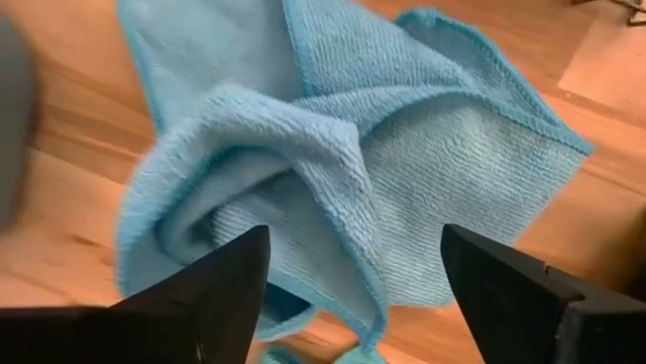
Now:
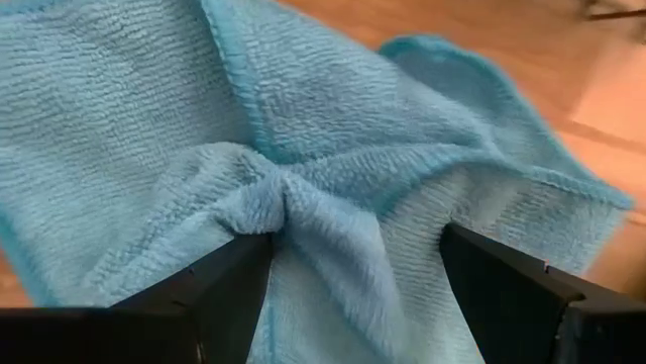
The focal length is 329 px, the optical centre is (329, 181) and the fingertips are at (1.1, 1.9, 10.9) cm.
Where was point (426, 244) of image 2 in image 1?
[417, 164]
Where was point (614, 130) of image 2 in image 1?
[596, 97]
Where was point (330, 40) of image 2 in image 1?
[357, 13]
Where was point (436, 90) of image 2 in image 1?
[434, 50]
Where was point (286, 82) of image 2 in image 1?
[326, 38]
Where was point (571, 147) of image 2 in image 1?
[555, 108]
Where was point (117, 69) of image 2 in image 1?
[227, 25]
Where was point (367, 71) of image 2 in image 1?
[382, 33]
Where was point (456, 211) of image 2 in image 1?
[444, 142]
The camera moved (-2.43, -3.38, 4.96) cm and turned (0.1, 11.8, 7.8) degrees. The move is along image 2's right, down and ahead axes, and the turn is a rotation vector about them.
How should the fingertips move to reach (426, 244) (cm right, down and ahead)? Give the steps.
Match in image 1: (417, 164)
Lens distortion: small
Corrected for the turn = (417, 164) rotated by (-0.1, -11.8, -7.8) degrees = (344, 158)
Shift in y = 158 − 244 = -86 px
Pixels from centre = 158 − 181 = -23 px
Depth = (focal length × move down − pixels from centre × move ahead) ÷ shift = (329 × (-3.38) − (-23) × 4.96) ÷ (-86) = (-1112.02 − (-114.08)) ÷ (-86) = -997.94 ÷ (-86) = 11.6 cm
Right of the camera = (x − centre x) × depth ÷ focal length = (426 − 329) × 11.6 ÷ 329 = 3.4 cm
Down from the camera = (y − centre y) × depth ÷ focal length = (244 − 181) × 11.6 ÷ 329 = 2.2 cm
Offset = (right, down, depth) − fingertips = (3.4, 2.2, 11.6) − (1.1, 1.9, 10.9) = (2.3, 0.3, 0.7) cm
If I closed now, would that point be between the fingertips? maybe
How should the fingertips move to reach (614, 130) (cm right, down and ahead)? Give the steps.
Match in image 1: (596, 97)
Lens distortion: small
Corrected for the turn = (596, 97) rotated by (-0.1, -11.8, -7.8) degrees = (487, 81)
Shift in x = 487 − 614 = -127 px
Pixels from centre = 487 − 329 = 158 px
Depth = (focal length × move right − pixels from centre × move ahead) ÷ shift = (329 × (-2.43) − 158 × 4.96) ÷ (-127) = (-799.47 − 783.68) ÷ (-127) = -1583.15 ÷ (-127) = 12.5 cm
Right of the camera ≈ 11.0 cm
Down from the camera ≈ -1.9 cm
Offset = (right, down, depth) − fingertips = (11.0, -1.9, 12.5) − (1.1, 1.9, 10.9) = (9.9, -3.8, 1.6) cm
If I closed now, would that point be between the fingertips? no
